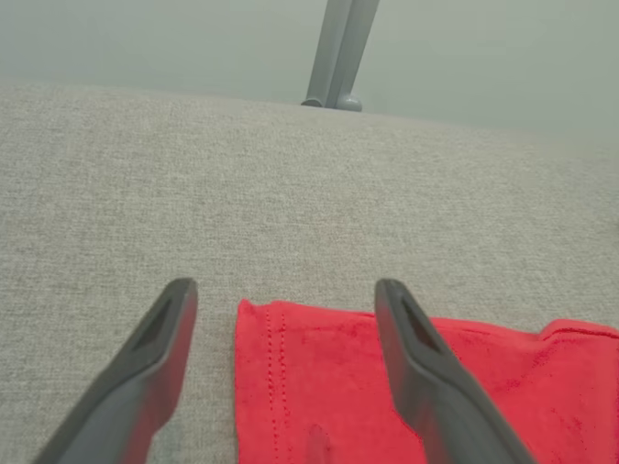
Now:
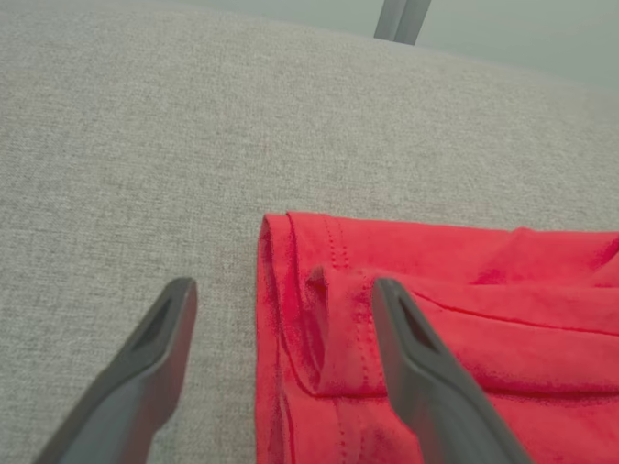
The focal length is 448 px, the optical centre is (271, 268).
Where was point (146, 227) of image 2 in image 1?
out of view
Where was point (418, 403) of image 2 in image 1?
on the gripper
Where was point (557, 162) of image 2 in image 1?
[537, 292]
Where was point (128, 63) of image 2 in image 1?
out of view
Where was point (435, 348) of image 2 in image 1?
on the gripper
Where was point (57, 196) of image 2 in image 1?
out of view
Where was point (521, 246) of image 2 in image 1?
out of view
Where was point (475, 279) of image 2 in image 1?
out of view
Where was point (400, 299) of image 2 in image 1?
on the gripper
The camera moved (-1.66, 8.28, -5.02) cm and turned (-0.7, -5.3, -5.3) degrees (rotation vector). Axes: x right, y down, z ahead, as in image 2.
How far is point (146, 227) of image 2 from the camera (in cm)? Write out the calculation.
In image 1: out of view, so can't triangulate
Estimated depth ≈ 17.2 cm
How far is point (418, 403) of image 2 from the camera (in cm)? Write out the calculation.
In image 1: it moves with the camera, so can't triangulate
Estimated depth ≈ 8.0 cm
